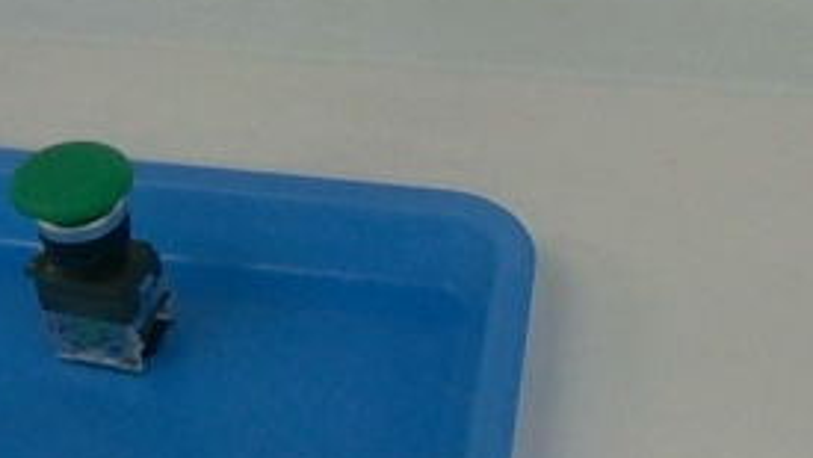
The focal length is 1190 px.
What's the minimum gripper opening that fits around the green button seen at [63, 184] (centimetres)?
For the green button seen at [63, 184], the width is 3.8 cm.
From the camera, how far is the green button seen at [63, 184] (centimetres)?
The green button seen at [63, 184] is at a depth of 37.5 cm.
